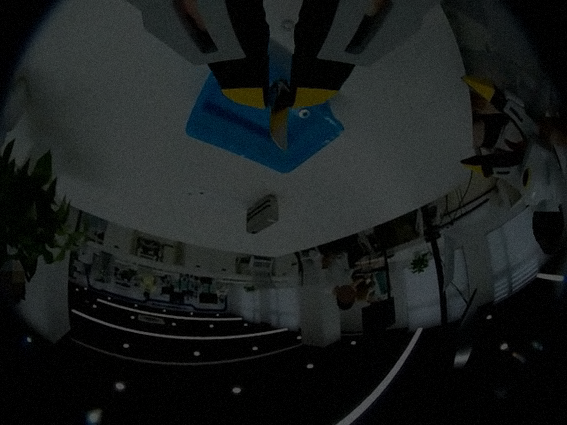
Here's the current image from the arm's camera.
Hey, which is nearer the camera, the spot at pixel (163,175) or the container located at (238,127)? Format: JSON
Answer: {"estimate": "container located at (238,127)"}
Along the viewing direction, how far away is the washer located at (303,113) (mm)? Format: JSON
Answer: {"estimate_mm": 246}
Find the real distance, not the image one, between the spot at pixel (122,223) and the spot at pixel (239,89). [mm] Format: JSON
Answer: {"estimate_mm": 907}
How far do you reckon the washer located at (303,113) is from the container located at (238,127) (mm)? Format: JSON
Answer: {"estimate_mm": 96}
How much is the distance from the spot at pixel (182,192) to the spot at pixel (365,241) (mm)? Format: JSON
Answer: {"estimate_mm": 2272}
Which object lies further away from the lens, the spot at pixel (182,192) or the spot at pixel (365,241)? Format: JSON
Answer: {"estimate": "spot at pixel (365,241)"}
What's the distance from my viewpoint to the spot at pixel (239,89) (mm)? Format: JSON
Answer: {"estimate_mm": 79}
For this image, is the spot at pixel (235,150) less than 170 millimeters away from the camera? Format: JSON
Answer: {"estimate": false}
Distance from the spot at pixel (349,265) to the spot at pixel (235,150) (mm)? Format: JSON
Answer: {"estimate_mm": 2589}
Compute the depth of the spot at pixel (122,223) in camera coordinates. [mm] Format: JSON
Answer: {"estimate_mm": 625}
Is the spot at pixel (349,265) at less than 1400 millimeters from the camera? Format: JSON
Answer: {"estimate": false}
